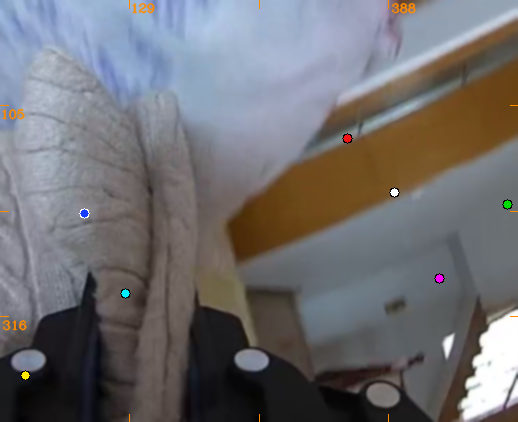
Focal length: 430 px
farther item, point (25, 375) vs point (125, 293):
point (125, 293)
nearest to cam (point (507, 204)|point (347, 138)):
point (347, 138)
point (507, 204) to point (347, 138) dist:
7.4 feet
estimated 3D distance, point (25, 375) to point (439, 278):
16.0 feet
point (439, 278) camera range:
14.5 feet
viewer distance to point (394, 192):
5.5 feet
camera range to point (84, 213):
0.4 feet
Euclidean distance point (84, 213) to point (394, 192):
5.5 feet
